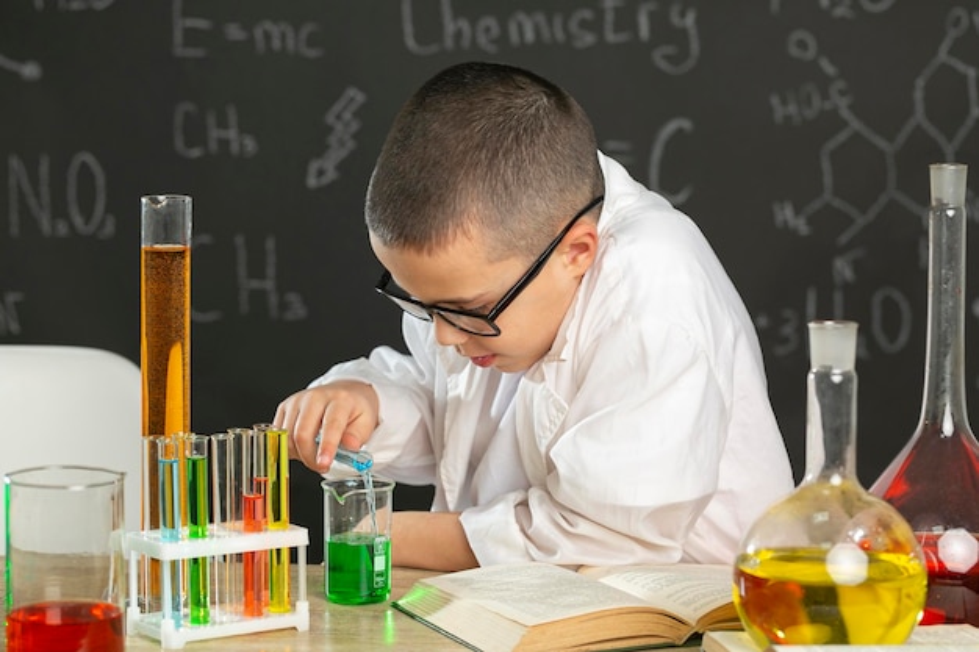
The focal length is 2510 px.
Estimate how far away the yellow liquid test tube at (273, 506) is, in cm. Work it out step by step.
Edge pixels: (270, 425), (284, 612)
Real span ≈ 10.8 cm
Span in the image = √((284 − 270)² + (612 − 425)²) = 188 px
Depth = focal length × real span ÷ span in the image = 2510 × 10.8 ÷ 188 = 144.2 cm
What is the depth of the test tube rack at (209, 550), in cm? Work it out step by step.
Edge pixels: (128, 591), (307, 584)
Real span ≈ 10.1 cm
Span in the image = √((307 − 128)² + (591 − 584)²) = 179 px
Depth = focal length × real span ÷ span in the image = 2510 × 10.1 ÷ 179 = 141.6 cm
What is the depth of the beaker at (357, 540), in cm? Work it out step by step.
Edge pixels: (357, 476), (357, 605)
Real span ≈ 7.8 cm
Span in the image = 605 − 476 = 129 px
Depth = focal length × real span ÷ span in the image = 2510 × 7.8 ÷ 129 = 151.8 cm
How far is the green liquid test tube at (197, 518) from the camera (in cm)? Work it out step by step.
Edge pixels: (196, 435), (196, 625)
Real span ≈ 10.7 cm
Span in the image = 625 − 435 = 190 px
Depth = focal length × real span ÷ span in the image = 2510 × 10.7 ÷ 190 = 141.4 cm
